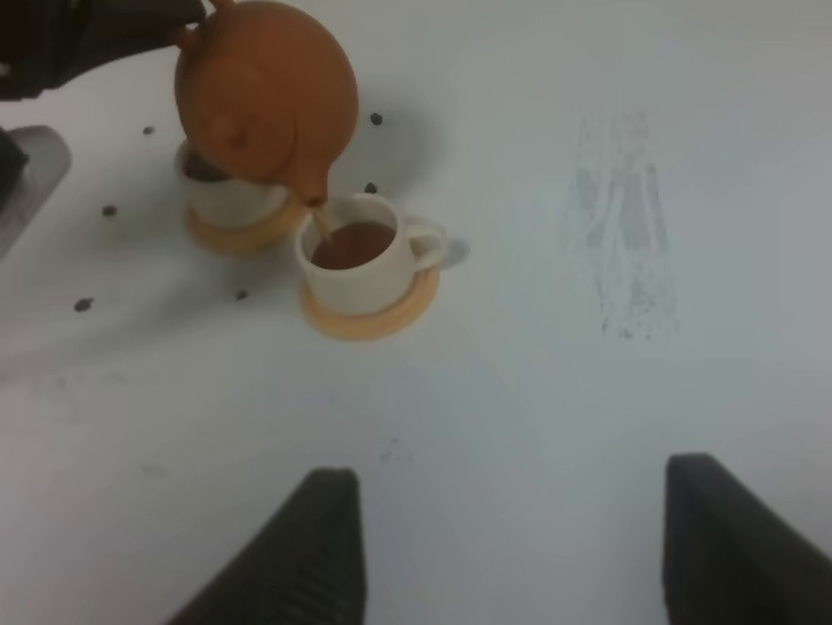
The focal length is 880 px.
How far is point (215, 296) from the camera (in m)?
0.479
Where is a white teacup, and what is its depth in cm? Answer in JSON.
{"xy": [356, 255], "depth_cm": 45.4}
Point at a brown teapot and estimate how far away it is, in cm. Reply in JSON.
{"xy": [268, 84], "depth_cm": 36.2}
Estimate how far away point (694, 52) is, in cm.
56.2
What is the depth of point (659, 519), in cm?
36.5
